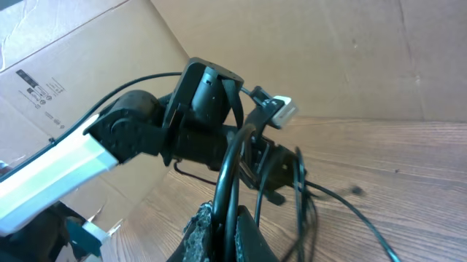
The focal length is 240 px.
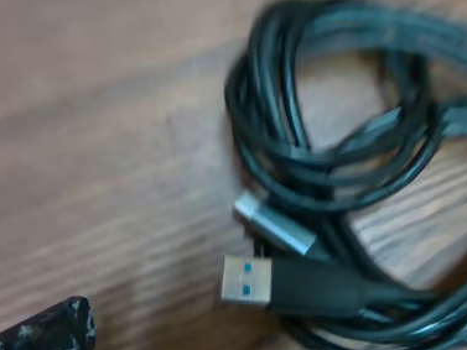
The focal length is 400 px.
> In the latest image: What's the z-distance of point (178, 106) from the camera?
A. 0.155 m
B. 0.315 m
A. 0.155 m
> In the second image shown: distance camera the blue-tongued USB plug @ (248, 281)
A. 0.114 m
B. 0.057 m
A. 0.114 m
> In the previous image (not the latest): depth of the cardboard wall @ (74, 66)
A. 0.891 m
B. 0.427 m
A. 0.891 m
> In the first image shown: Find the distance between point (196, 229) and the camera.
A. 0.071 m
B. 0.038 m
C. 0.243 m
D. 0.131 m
A. 0.071 m
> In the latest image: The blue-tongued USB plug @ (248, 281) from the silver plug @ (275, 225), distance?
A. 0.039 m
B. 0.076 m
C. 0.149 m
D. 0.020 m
D. 0.020 m
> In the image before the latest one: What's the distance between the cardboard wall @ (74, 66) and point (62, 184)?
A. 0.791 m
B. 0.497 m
A. 0.791 m
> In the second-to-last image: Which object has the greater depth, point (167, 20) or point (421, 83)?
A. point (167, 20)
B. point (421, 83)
A. point (167, 20)
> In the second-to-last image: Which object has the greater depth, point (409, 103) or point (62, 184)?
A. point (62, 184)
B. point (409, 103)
B. point (409, 103)
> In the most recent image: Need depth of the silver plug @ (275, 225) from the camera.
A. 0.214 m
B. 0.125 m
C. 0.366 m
B. 0.125 m
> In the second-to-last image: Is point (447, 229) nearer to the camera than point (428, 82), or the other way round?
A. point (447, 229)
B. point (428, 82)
A. point (447, 229)
